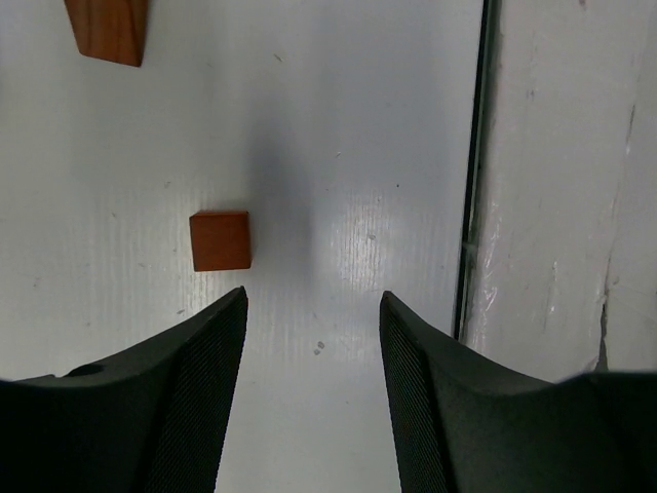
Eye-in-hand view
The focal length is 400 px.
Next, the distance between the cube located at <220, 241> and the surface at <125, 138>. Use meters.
0.073 meters
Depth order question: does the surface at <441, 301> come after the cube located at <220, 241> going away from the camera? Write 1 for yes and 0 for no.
1
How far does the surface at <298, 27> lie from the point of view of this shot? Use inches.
8.1 inches
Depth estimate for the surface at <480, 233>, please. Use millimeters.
239 millimeters
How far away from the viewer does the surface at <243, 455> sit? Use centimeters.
25.3 centimeters
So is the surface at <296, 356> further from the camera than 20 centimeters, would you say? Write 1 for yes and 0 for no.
1
